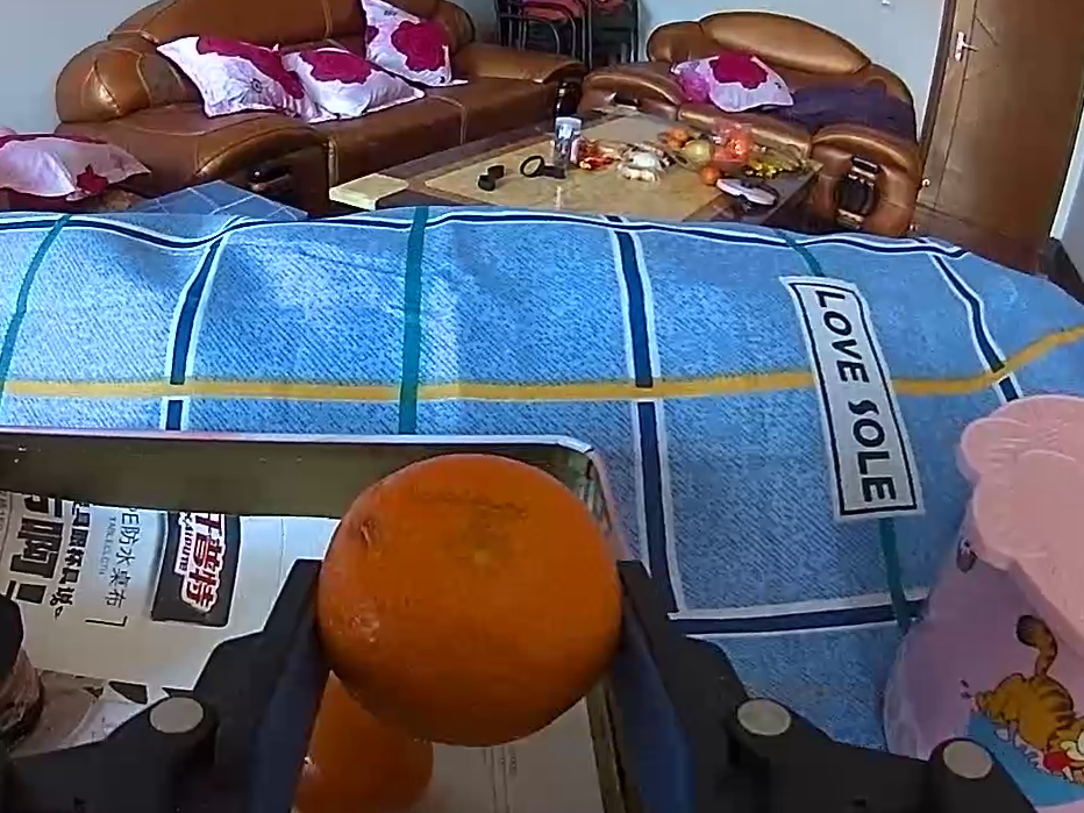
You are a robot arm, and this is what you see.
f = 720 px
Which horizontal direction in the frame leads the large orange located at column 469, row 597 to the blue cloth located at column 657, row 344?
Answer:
right
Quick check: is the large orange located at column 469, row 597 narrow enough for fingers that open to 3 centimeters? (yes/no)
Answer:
no
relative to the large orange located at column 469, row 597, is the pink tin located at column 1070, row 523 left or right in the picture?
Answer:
right
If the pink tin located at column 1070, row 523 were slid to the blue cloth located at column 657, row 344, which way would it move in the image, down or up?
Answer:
up
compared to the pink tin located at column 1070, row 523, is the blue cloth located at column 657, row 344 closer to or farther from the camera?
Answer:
farther
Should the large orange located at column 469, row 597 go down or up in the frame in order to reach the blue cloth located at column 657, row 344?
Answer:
up
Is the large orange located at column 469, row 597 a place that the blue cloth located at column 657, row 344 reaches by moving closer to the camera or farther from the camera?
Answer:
closer
